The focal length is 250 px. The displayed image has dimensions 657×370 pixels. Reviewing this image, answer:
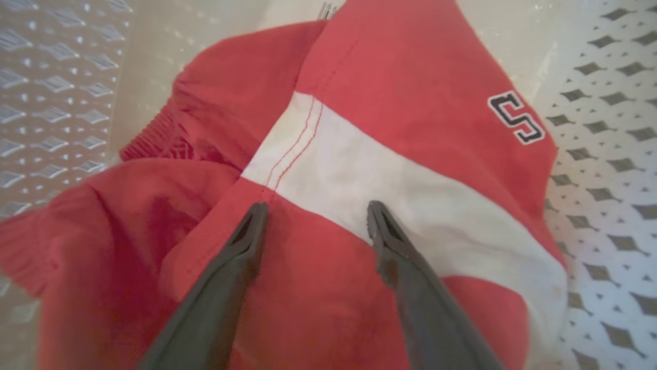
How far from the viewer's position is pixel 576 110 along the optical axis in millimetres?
110

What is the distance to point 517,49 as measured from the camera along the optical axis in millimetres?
129

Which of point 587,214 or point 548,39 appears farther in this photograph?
point 548,39

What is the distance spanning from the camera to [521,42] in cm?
12.8

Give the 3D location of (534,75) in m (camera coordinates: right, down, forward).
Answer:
(0.110, -0.053, 0.129)

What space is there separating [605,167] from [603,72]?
0.045 meters

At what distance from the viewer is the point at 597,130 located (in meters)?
0.100

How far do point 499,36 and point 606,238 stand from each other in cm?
10.6

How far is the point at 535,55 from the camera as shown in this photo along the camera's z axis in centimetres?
12.8

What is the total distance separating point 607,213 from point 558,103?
58mm

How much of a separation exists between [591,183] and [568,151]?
0.018 metres

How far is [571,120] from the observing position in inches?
4.35

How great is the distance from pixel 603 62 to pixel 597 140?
37 mm

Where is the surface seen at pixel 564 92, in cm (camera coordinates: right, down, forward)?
(11.5, -4.1, 11.6)

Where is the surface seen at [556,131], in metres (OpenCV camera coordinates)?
(0.109, -0.022, 0.115)

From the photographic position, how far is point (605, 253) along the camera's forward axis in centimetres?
8.5

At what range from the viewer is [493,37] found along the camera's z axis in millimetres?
129

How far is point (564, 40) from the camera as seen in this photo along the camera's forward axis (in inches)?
4.68
